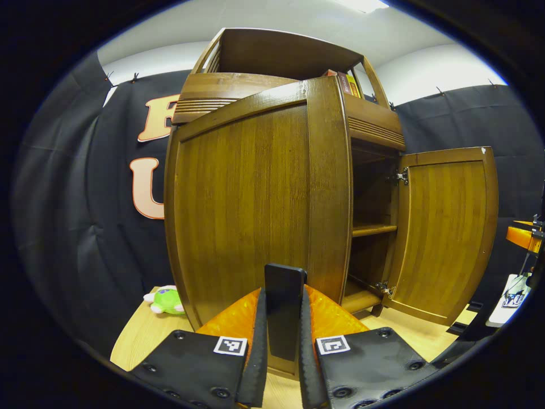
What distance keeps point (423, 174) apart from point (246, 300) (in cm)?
48.9

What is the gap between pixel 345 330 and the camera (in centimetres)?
6.6

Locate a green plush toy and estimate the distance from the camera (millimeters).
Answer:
[165, 300], 468 millimeters

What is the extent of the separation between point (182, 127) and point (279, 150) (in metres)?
0.206

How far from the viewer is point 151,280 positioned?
28.92 inches

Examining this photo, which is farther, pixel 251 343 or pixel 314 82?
pixel 314 82

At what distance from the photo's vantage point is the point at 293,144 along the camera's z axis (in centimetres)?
15.3

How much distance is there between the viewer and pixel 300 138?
0.493 ft

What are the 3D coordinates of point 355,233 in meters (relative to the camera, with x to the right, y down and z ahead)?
(0.188, 0.076, 0.379)

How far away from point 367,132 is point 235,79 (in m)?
0.323

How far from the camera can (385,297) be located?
1.399 ft

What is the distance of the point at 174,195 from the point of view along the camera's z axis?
262mm

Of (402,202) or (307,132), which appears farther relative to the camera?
(402,202)

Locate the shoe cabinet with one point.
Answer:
(280, 62)

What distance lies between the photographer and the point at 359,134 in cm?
34.9

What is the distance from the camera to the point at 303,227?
150mm

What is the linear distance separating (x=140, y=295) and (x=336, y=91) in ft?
3.987

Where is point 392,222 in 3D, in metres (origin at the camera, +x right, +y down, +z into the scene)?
(0.349, 0.061, 0.447)

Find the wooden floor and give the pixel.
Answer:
[144,341]

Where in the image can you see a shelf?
[374,230]

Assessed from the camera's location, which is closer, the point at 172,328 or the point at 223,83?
the point at 223,83
